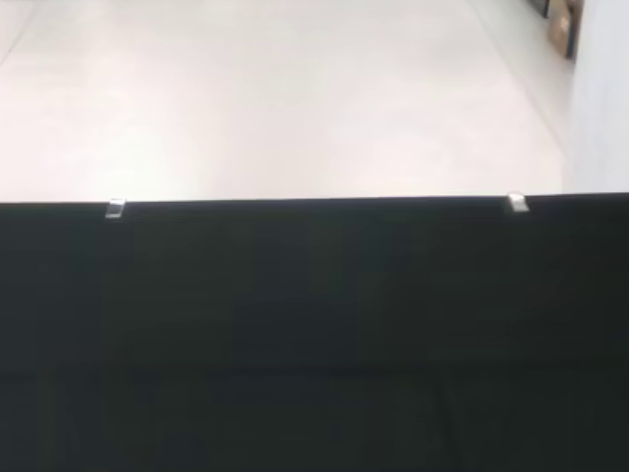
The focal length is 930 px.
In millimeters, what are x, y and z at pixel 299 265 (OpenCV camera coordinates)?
(-16, 32, 1026)

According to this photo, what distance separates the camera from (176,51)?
3256 mm

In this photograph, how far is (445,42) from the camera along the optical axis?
338.6 centimetres

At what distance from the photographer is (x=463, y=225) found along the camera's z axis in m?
1.107

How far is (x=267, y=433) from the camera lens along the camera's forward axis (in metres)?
0.797

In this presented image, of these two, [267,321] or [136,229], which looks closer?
[267,321]

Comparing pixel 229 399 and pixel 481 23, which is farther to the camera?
pixel 481 23

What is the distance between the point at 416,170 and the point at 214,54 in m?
1.046

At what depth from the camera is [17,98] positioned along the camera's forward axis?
9.407 ft

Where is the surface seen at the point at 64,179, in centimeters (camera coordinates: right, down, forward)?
(-64.5, -14.6, 243.5)

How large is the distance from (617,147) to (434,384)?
2.999 feet

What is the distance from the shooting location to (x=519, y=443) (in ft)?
2.590

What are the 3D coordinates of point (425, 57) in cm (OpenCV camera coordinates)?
(38.7, -62.5, 326.0)

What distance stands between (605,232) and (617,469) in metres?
0.395

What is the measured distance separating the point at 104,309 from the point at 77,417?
16.3 cm

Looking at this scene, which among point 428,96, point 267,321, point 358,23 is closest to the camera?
point 267,321

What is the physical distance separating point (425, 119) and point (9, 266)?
1.947 metres

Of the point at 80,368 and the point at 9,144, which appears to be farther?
the point at 9,144

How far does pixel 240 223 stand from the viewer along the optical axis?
1.103 metres

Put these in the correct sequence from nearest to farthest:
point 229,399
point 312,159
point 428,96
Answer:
point 229,399
point 312,159
point 428,96

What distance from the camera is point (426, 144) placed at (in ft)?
8.734

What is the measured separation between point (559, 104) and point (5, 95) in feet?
5.599

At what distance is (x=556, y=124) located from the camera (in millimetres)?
2788
